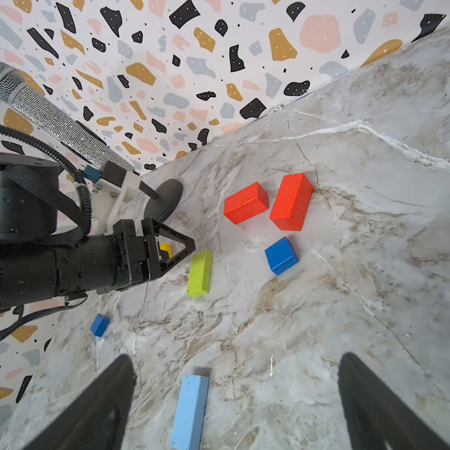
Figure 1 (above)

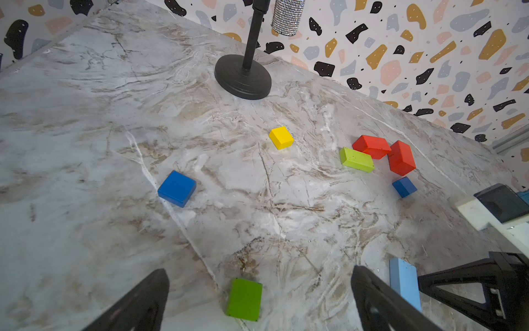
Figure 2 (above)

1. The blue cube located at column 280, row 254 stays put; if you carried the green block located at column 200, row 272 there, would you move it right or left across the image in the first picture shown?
Right.
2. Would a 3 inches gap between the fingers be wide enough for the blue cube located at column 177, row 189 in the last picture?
Yep.
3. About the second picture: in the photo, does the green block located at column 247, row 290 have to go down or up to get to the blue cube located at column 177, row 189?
Up.
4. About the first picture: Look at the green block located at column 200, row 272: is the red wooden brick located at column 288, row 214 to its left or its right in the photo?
Right.
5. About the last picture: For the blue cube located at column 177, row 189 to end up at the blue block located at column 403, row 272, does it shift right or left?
Right.
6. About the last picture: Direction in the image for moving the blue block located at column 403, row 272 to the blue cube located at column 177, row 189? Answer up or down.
Up.
